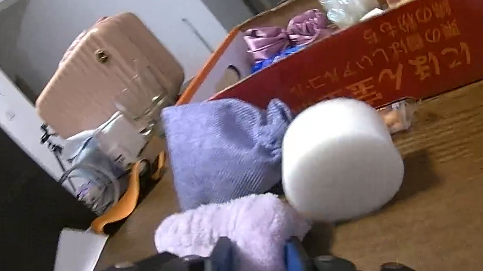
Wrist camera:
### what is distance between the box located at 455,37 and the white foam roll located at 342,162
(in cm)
Around 11.1 cm.

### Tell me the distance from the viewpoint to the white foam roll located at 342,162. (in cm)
Maybe 13.9 cm.

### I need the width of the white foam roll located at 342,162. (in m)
About 0.056 m.

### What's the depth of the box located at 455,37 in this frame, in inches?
Looks like 5.9 in.

